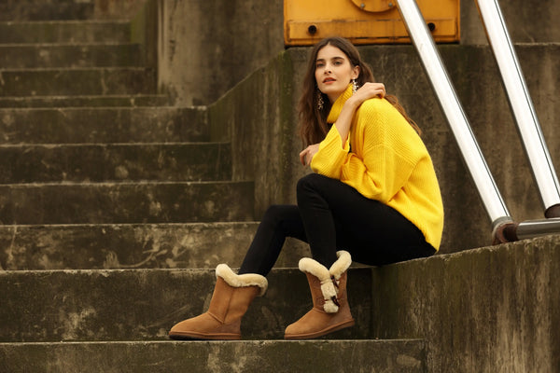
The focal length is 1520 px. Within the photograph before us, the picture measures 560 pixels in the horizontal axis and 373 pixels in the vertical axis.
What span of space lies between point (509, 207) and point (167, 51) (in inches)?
145

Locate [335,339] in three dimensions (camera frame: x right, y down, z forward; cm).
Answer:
(16, 45, 443)

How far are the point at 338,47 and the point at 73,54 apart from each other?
504 centimetres

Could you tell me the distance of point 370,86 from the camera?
464 cm

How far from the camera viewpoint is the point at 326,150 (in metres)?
4.52

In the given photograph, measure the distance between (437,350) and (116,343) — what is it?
85cm

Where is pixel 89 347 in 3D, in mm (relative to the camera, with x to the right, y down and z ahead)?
(-509, 429, 4042)

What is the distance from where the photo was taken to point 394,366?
4.06 m

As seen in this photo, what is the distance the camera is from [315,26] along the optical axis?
588cm

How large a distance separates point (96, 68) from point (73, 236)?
3466 millimetres

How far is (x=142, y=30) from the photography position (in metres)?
9.91

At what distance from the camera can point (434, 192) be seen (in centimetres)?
462

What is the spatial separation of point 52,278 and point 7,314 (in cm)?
18

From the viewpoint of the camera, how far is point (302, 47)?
589cm

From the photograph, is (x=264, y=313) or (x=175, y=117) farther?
(x=175, y=117)

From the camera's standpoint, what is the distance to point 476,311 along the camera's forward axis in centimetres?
343

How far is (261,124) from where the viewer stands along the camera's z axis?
6.37 metres

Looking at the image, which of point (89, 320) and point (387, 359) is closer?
point (387, 359)

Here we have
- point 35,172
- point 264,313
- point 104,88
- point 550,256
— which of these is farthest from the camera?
point 104,88

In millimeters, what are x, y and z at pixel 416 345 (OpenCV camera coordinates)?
(365, 424, 4042)

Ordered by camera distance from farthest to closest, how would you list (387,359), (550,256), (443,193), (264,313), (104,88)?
(104,88)
(443,193)
(264,313)
(387,359)
(550,256)

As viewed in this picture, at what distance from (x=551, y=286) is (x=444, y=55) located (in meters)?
3.11

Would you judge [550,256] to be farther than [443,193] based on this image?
No
